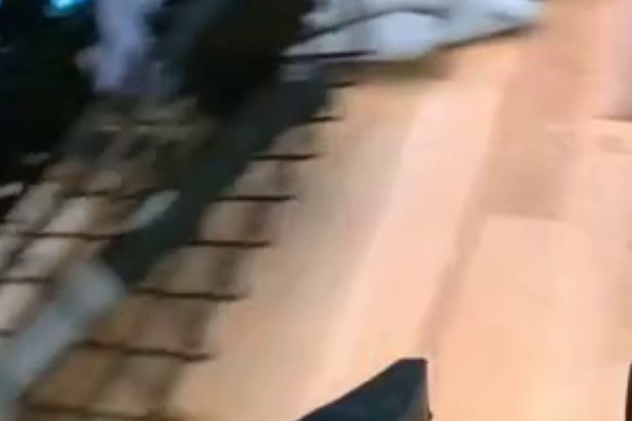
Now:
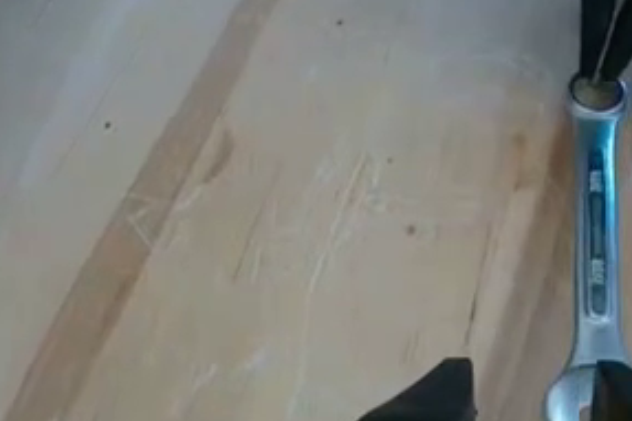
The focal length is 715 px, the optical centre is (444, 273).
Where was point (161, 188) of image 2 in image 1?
out of view
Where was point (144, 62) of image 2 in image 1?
hidden
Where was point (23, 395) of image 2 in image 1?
out of view
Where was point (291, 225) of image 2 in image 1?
out of view
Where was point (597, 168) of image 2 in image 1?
out of view
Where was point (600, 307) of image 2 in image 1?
out of view
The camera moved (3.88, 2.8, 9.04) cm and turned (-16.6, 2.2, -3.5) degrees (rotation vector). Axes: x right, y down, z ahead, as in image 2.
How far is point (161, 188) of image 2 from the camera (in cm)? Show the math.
Match in image 1: out of view, so can't triangulate
Estimated depth ≈ 19.5 cm
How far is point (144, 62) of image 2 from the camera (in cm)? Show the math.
Match in image 1: hidden, so can't triangulate
Estimated depth ≈ 21.3 cm
